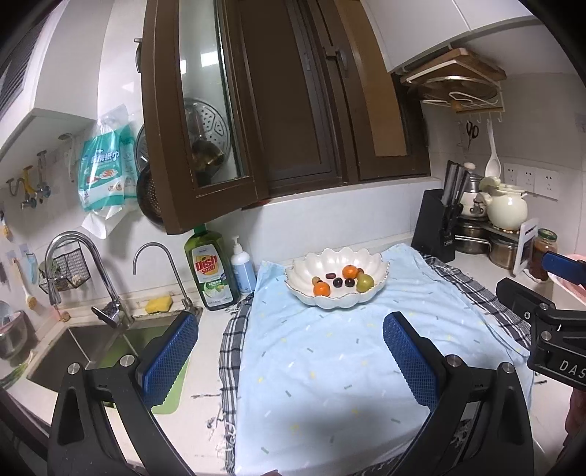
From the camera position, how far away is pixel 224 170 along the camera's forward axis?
0.593 metres

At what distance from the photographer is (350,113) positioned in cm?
66.2

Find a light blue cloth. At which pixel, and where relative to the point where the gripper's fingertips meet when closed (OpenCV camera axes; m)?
(330, 366), offset (0.073, 0.182, 0.239)

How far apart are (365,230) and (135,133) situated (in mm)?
822

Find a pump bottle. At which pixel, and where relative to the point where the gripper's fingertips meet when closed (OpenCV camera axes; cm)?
[243,267], offset (-13.5, 2.0, 50.2)

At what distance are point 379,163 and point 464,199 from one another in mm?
344

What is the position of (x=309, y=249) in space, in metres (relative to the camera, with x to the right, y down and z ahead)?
(0.063, 0.001, 0.732)

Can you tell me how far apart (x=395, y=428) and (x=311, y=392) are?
0.153 m

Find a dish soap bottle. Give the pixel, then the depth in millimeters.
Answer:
(211,275), 579 millimeters

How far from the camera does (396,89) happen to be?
0.653 meters

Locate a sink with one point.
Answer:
[92, 348]

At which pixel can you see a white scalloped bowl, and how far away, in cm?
[370,262], 63.9 cm

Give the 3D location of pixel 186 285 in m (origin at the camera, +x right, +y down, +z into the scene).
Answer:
(-0.349, 0.123, 0.694)

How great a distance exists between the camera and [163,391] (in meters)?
0.067

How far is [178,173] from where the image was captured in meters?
0.382

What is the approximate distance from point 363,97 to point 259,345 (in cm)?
84.7

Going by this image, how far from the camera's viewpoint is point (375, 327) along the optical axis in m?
0.439

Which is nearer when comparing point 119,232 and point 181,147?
point 181,147

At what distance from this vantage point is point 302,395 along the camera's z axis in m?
0.316

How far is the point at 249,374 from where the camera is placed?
37.4 cm

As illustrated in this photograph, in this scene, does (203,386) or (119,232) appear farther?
(119,232)

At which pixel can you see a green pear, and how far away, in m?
[365, 283], 0.542 m

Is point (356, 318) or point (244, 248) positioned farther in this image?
point (244, 248)
